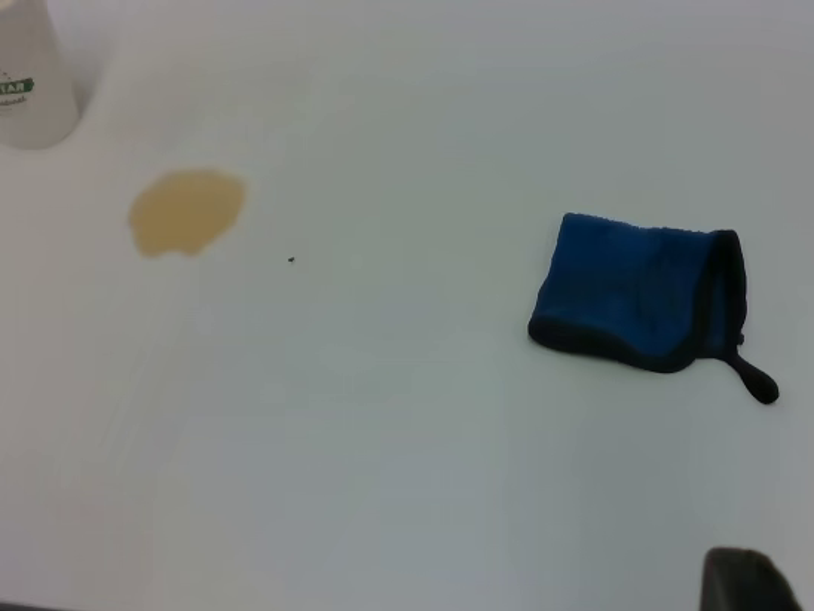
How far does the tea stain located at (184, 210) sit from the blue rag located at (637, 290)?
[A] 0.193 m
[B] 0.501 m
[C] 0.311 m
[C]

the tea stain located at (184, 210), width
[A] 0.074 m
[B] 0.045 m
[A]

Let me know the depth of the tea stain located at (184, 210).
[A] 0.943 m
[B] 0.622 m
[B]

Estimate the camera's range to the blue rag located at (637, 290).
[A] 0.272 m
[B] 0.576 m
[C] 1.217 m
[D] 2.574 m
[B]

